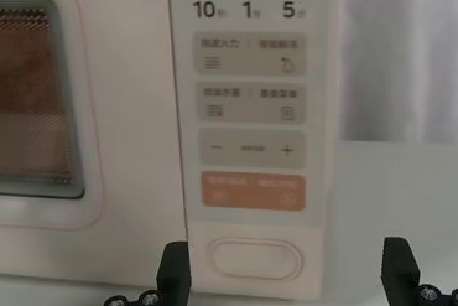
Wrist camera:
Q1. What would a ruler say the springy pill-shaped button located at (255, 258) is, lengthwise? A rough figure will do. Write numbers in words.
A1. Fifty-seven millimetres.

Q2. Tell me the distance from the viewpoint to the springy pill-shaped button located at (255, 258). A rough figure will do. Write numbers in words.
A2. Two hundred ninety-five millimetres.

